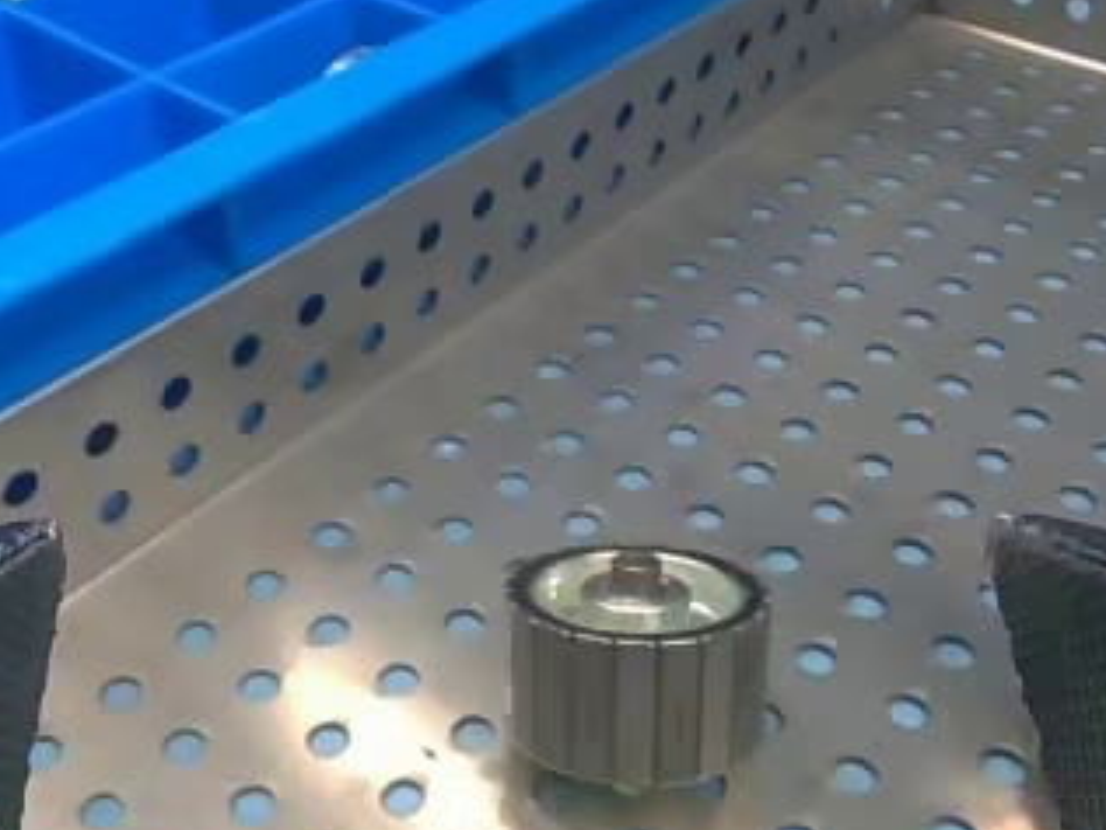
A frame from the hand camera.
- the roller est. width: 3.7 centimetres
